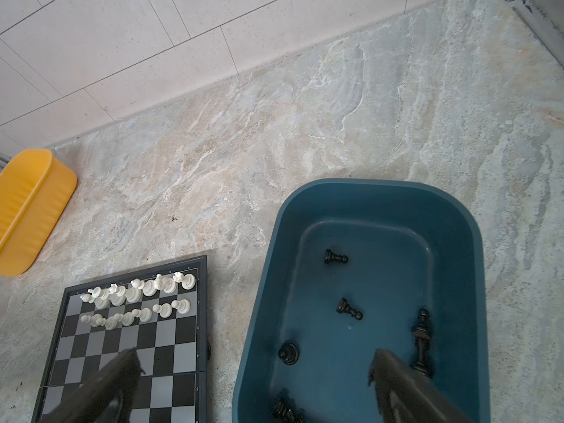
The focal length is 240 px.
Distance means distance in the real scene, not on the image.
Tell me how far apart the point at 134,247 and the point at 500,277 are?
45.7cm

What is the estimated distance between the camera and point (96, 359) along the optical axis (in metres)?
0.266

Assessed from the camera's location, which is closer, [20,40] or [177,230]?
[177,230]

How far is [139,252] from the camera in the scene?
1.146 ft

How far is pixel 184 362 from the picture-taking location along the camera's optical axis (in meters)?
0.244

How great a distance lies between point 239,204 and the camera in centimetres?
34.6

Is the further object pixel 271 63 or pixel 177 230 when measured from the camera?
pixel 271 63

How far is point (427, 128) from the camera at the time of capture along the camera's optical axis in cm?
33.2

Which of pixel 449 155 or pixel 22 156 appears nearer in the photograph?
pixel 449 155

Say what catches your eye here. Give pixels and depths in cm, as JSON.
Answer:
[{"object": "teal tray", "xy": [471, 234], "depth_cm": 20.2}]

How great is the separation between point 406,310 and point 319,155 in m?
0.210

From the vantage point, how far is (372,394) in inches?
8.57

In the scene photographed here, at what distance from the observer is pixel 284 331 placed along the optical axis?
0.834 ft

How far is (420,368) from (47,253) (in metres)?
0.600

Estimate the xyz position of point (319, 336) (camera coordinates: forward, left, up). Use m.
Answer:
(0.247, -0.038, -0.123)

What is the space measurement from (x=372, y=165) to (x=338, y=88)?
149 mm

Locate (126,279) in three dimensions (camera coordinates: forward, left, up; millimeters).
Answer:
(308, 223, -91)

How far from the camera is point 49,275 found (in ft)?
1.228
